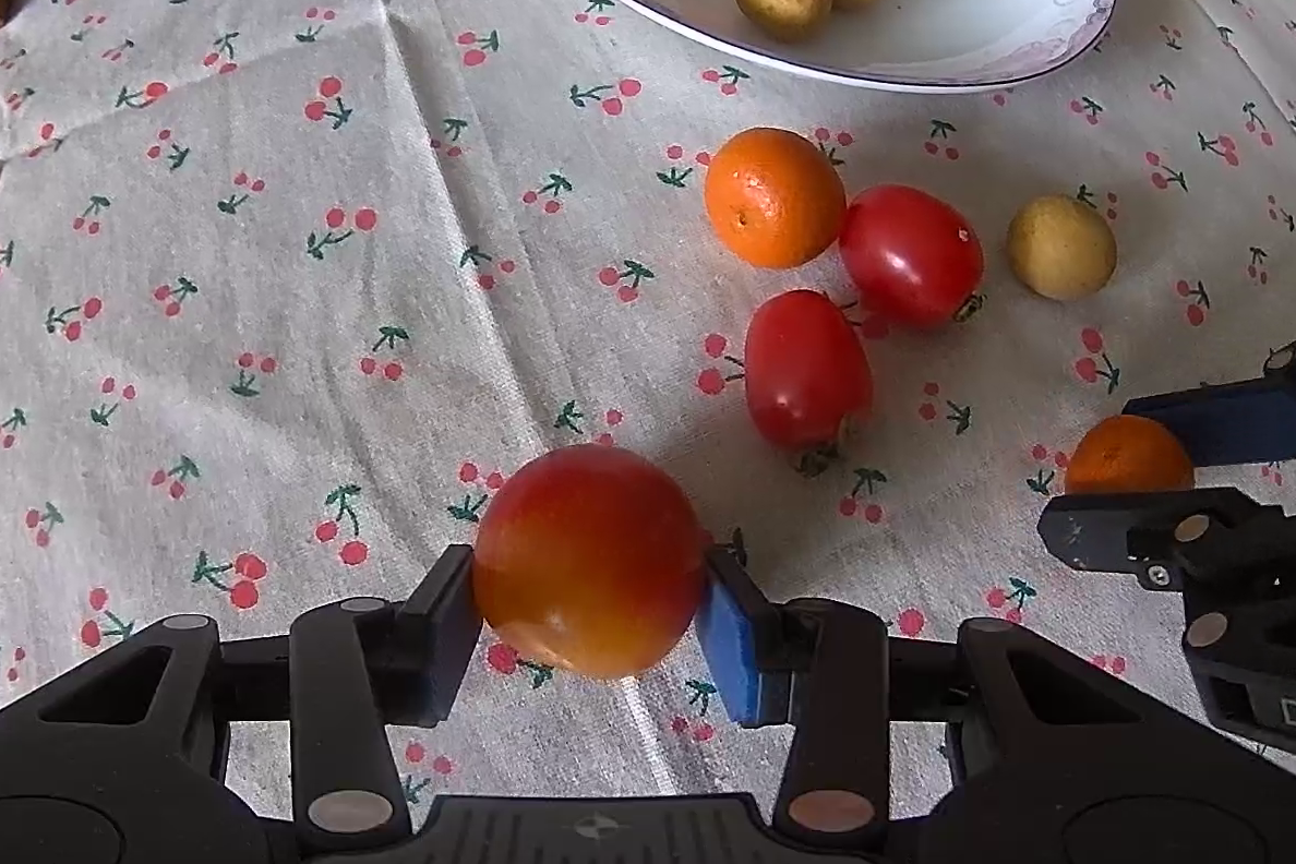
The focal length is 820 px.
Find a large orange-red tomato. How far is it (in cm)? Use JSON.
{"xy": [588, 578], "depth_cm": 12.9}
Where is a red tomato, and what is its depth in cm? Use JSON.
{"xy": [910, 253], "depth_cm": 17.0}
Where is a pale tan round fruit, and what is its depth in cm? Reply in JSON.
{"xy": [1062, 248], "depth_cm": 17.3}
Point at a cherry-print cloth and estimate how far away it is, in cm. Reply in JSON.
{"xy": [303, 214], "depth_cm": 20.2}
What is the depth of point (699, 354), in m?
0.19
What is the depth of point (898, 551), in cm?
17.2
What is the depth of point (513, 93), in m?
0.21
